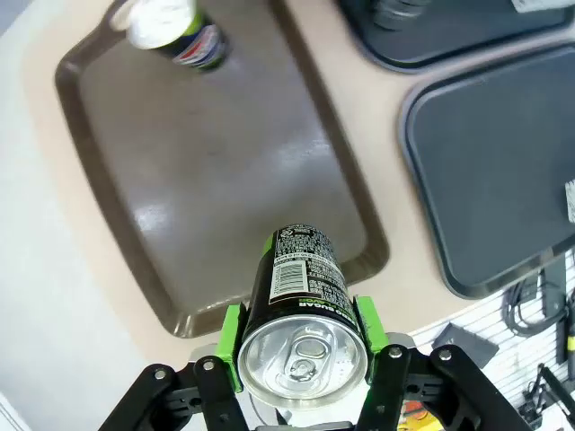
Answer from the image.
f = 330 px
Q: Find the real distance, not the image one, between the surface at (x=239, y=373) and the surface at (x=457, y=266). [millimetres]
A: They're about 314 mm apart.
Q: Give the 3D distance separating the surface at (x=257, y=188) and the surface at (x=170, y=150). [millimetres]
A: Roughly 107 mm in a straight line.
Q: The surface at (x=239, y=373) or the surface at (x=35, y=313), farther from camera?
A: The surface at (x=35, y=313) sits farther back.
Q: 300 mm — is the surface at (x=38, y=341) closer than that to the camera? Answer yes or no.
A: no
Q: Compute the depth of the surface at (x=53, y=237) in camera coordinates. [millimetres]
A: Roughly 392 mm from the viewpoint.
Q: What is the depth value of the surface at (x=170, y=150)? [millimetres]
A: 339 mm or so.
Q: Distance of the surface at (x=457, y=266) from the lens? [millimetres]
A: The camera is 345 mm from the surface at (x=457, y=266).
